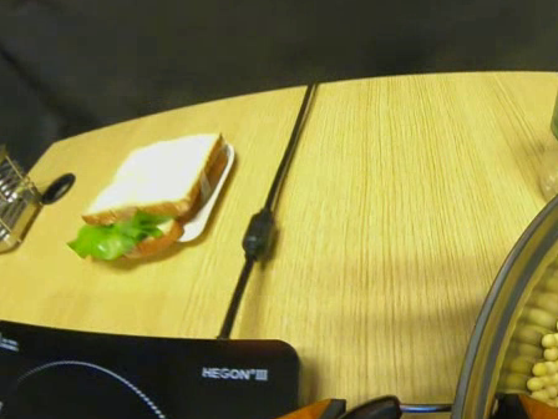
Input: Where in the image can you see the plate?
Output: column 202, row 215
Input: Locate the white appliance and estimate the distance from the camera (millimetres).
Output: white appliance not visible
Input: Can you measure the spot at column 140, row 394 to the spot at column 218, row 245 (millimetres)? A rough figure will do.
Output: about 149 millimeters
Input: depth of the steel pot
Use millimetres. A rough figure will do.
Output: about 105 millimeters
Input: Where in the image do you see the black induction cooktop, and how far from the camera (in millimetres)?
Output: column 118, row 393, 174 millimeters
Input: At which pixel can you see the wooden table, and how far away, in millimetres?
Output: column 391, row 188, 289 millimeters
